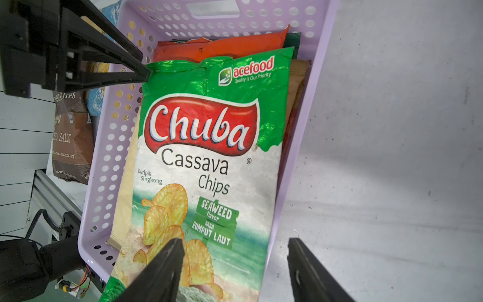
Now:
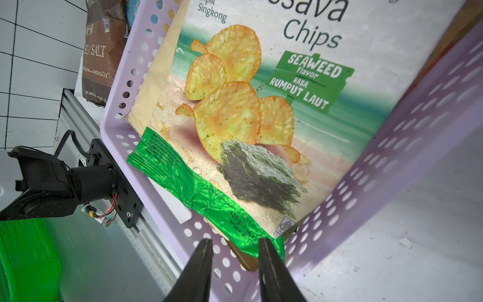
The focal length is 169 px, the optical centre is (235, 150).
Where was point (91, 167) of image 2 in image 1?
[63, 241]
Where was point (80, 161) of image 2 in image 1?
[53, 236]
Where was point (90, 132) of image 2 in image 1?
[62, 205]
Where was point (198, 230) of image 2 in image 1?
hidden
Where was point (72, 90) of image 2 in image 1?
[44, 170]
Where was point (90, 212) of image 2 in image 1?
[64, 287]
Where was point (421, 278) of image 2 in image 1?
hidden
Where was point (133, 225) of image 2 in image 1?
hidden
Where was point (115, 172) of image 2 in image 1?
hidden
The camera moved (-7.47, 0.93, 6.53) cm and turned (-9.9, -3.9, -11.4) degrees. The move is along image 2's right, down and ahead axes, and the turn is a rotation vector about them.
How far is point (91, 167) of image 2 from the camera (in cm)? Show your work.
Same point in image 1: (63, 241)
Lens distortion: small, but non-square pixels can throw off triangulation
Estimated depth ~ 31.5 cm
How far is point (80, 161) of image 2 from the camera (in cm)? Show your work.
Same point in image 1: (53, 236)
Lens distortion: small, but non-square pixels can throw off triangulation
Estimated depth ~ 41.6 cm
